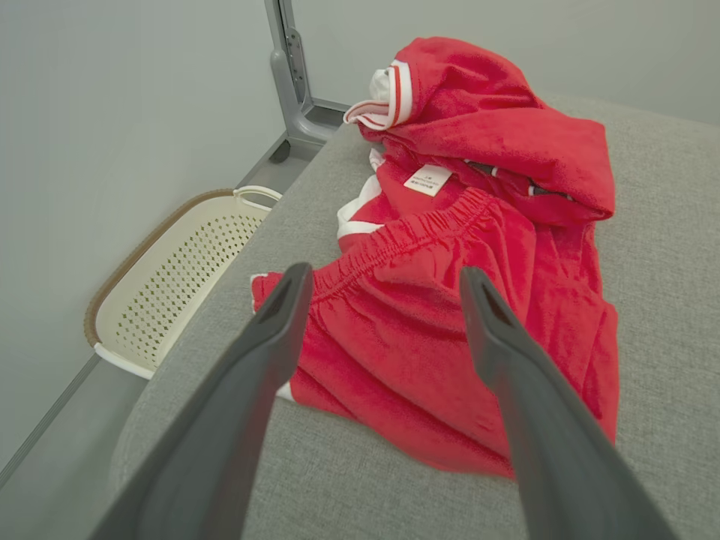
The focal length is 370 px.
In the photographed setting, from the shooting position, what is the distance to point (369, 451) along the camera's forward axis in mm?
187

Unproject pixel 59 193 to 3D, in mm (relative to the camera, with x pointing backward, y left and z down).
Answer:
(-423, 347, -88)

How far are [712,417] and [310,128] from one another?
32.37 inches

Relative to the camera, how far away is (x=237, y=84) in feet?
2.110

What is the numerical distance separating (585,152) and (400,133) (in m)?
0.124

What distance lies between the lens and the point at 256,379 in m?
0.071

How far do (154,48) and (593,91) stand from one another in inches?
28.70

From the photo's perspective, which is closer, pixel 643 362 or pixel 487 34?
pixel 643 362

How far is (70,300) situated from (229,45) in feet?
1.496

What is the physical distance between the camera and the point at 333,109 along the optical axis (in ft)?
3.047

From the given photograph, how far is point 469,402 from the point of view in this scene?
14.5 centimetres

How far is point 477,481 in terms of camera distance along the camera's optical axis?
175 mm

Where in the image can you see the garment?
[465,248]

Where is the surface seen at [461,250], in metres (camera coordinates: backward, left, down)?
(-0.196, -0.055, -0.011)

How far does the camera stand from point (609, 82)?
0.625 m

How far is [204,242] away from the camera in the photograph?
0.617m

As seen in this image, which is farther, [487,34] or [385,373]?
[487,34]

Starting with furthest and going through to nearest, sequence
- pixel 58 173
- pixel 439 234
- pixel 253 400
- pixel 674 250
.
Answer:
1. pixel 58 173
2. pixel 674 250
3. pixel 439 234
4. pixel 253 400
